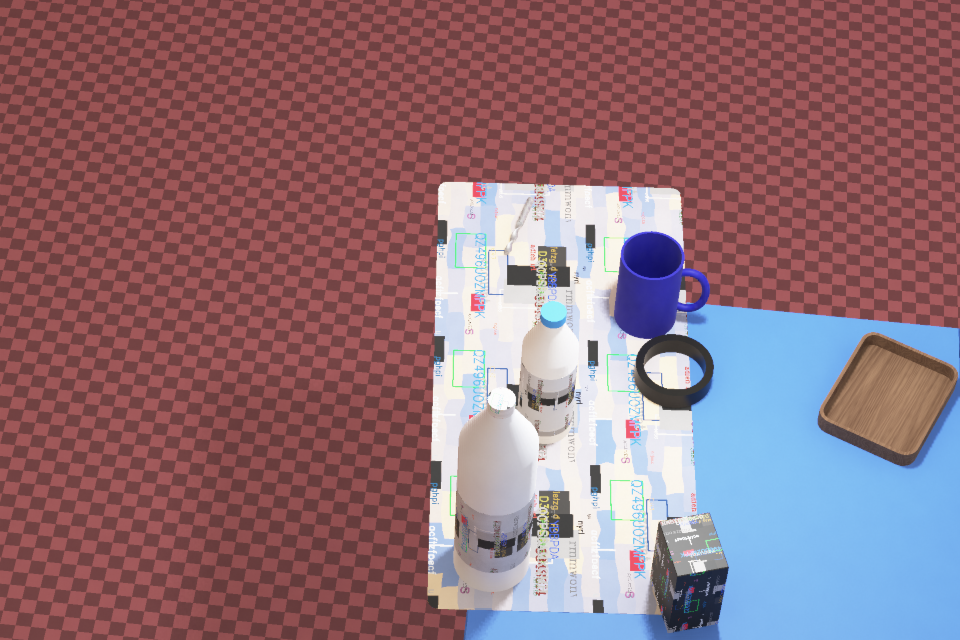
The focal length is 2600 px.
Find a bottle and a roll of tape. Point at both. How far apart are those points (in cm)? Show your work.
Bottle: pixel (549, 374), depth ≈ 300.8 cm
Roll of tape: pixel (680, 347), depth ≈ 319.8 cm
Offset across the image ≈ 16.9 cm
Depth offset = 319.8 − 300.8 = 19.0 cm
Total distance = √(offset across the image² + depth offset²) = √(16.9² + 19.0²) = 25.4 cm
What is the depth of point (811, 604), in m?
2.985
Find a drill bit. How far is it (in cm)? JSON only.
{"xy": [519, 224], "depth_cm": 332.2}
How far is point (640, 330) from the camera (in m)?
3.208
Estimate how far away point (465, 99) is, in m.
4.765
